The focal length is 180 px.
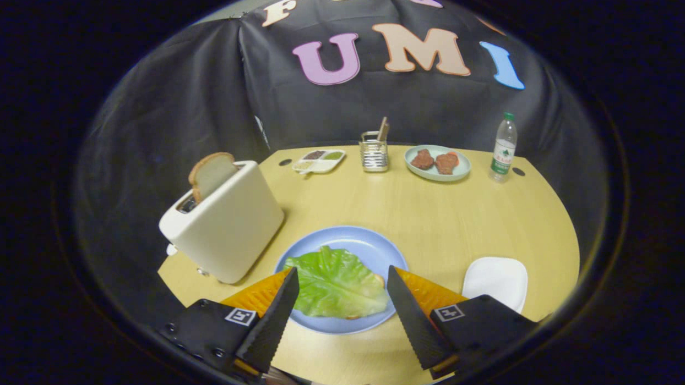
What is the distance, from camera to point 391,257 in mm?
261

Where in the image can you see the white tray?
(495, 280)

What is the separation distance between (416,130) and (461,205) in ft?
1.70

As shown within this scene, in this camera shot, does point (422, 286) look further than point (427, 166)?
No

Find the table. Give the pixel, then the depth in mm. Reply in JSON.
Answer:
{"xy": [429, 216], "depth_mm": 344}

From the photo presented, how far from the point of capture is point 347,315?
0.19 m

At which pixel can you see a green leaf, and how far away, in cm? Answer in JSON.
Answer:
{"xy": [335, 280], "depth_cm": 23.3}

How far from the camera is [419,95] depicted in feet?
1.99

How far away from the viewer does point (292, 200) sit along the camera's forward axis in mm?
482

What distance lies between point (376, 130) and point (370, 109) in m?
0.12

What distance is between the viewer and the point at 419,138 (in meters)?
0.74

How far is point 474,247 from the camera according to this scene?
251 mm

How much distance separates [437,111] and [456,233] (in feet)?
2.04

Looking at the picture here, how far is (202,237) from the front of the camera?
19.8 centimetres

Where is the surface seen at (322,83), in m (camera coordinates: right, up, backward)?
(-0.095, 0.582, -0.687)

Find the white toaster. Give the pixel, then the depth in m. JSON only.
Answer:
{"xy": [225, 221], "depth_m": 0.241}

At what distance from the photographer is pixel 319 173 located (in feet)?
1.90

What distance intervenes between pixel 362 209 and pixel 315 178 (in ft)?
0.74

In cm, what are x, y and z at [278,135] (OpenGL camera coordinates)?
(-34.6, 36.0, -90.1)

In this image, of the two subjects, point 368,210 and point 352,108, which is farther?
point 352,108

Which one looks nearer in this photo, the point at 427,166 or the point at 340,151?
the point at 427,166

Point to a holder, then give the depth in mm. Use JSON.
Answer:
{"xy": [374, 152], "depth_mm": 497}

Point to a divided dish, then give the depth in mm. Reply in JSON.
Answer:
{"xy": [319, 160], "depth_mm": 638}
